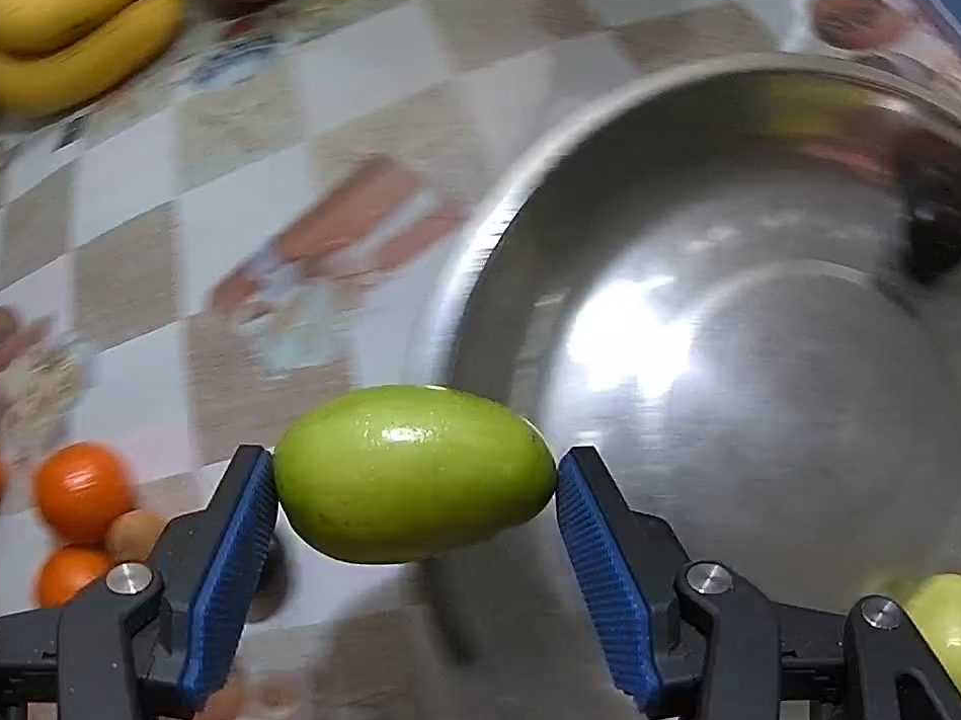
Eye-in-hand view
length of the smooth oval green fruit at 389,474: 51 millimetres
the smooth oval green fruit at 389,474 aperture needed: 33 millimetres
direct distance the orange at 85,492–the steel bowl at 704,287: 217 millimetres
